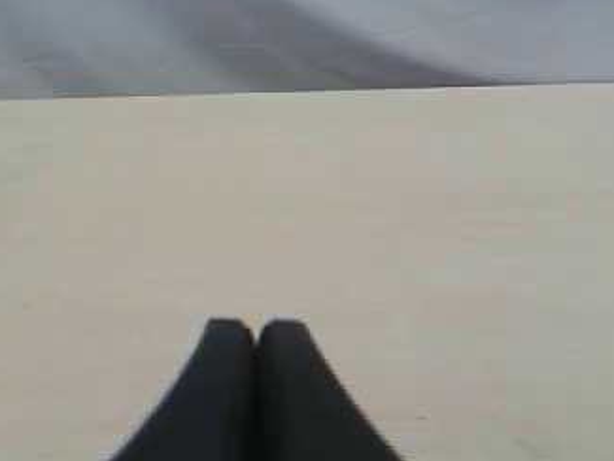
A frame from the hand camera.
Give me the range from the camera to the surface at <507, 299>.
It's 50.3 centimeters away.
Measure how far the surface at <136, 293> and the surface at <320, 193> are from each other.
Just about 14.9 centimeters.
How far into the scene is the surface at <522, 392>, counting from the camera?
Looks like 44.2 centimeters.
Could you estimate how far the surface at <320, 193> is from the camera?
The camera is 59.7 centimeters from the surface at <320, 193>.
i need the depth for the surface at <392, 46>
I'd say 120.6 centimeters.
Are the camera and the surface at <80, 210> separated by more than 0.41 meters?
yes
